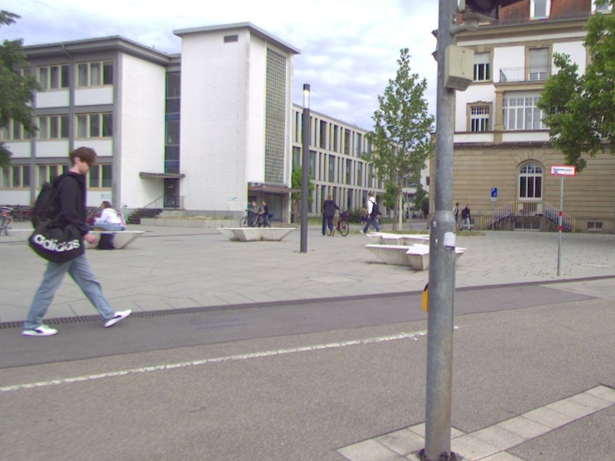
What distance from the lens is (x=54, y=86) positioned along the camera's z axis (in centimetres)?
4178

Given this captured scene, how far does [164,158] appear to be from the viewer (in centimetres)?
4242

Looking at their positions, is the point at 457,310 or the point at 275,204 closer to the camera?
the point at 457,310

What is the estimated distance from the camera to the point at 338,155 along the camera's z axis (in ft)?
249

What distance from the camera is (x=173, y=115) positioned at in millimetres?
41887

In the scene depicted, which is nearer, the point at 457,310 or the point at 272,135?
the point at 457,310

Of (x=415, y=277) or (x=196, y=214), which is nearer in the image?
(x=415, y=277)

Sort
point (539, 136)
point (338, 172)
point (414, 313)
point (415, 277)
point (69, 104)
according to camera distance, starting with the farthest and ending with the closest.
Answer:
point (338, 172) > point (69, 104) > point (539, 136) > point (415, 277) > point (414, 313)

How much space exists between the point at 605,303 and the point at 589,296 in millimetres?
558

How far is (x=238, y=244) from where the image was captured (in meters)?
17.2

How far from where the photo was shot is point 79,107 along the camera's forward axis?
132ft

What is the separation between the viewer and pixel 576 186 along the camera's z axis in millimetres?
36712

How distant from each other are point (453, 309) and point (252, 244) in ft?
33.2

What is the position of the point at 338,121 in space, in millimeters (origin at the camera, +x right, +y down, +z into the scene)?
(4228, -13782, 75636)

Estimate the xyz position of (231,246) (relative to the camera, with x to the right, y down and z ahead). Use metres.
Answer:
(-2.07, 0.42, 16.66)

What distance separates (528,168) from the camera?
38642mm

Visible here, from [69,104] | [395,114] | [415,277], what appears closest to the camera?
[415,277]

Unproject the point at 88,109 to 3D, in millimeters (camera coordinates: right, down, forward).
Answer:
(-13937, -7606, 39842)

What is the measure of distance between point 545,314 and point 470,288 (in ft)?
7.30

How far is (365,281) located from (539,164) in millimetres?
31996

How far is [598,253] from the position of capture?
56.3ft

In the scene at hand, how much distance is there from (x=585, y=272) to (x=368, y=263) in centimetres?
492

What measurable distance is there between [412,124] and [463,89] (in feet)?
84.6
